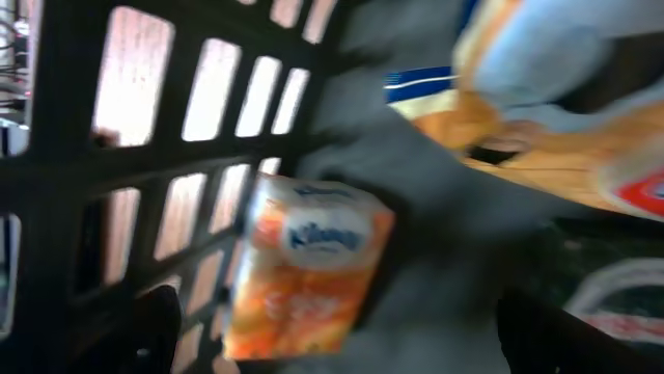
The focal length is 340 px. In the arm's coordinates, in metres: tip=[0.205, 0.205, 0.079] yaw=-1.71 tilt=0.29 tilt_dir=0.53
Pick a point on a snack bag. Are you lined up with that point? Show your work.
Snack bag: at (319, 222)
Going straight down, the gripper lands at: (347, 259)
Error right in the image ≈ -0.010 m
Error up in the image ≈ 0.016 m
Image right, in the arm's axes = (cos(yaw), sin(yaw)) = (cos(-1.71), sin(-1.71)) = (-0.139, -0.990)
Image up, in the arm's axes = (-sin(yaw), cos(yaw)) = (0.990, -0.139)
Move = error right × image right + error up × image up = -0.010 × (-0.139, -0.990) + 0.016 × (0.990, -0.139) = (0.017, 0.008) m
Goal = tip + move = (0.205, 0.205) + (0.017, 0.008) = (0.222, 0.213) m
Distance to move = √(0.017² + 0.008²) = 0.019 m
Lined up (within 0.02 m)? 0.019 < 0.02, so yes
